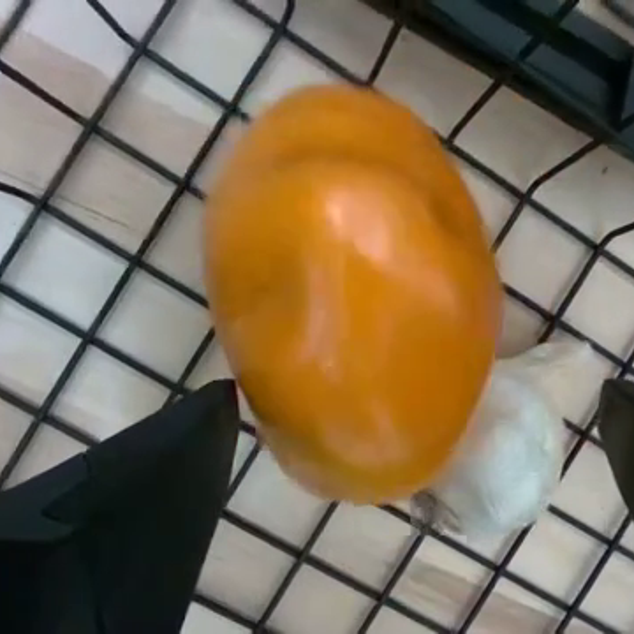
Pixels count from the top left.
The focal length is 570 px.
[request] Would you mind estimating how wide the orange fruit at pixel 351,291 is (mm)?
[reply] 56 mm
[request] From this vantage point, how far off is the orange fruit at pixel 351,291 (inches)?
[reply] 3.7 in
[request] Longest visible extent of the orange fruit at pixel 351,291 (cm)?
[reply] 8.2 cm
